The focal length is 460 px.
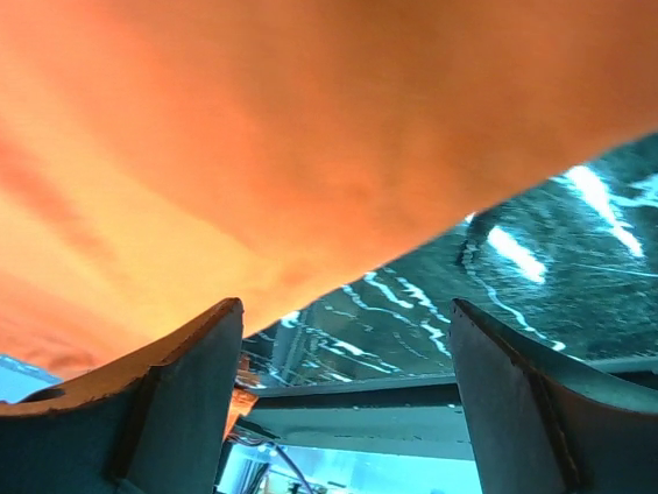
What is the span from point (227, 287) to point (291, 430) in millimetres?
316

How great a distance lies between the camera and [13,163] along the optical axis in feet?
0.533

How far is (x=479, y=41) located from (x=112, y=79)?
3.45 inches

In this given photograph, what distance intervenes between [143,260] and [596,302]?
177 mm

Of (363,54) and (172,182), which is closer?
(363,54)

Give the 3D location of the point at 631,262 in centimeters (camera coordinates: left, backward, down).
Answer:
(-8.2, -11.9, 0.4)

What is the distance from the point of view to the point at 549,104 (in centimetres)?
8.7

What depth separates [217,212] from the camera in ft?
0.503

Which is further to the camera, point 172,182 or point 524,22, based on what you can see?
point 172,182

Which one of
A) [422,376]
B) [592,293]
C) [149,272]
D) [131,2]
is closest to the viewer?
[131,2]

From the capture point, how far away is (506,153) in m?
0.099

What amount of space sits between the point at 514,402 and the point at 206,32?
0.099 metres

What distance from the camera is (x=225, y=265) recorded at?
7.28 inches

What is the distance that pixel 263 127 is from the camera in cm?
11.4

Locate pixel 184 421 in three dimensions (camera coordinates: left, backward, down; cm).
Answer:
(3.1, -9.9, 3.8)

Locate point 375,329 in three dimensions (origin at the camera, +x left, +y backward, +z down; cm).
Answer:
(-2.1, -20.3, 3.7)

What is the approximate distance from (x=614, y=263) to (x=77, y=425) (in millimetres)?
129

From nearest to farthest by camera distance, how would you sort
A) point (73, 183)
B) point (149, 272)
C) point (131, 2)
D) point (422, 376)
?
point (131, 2) → point (73, 183) → point (149, 272) → point (422, 376)

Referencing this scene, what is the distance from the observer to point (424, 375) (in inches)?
9.39

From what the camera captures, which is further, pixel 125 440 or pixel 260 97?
pixel 260 97

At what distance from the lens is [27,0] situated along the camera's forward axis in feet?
0.333

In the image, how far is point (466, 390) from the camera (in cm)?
12.7
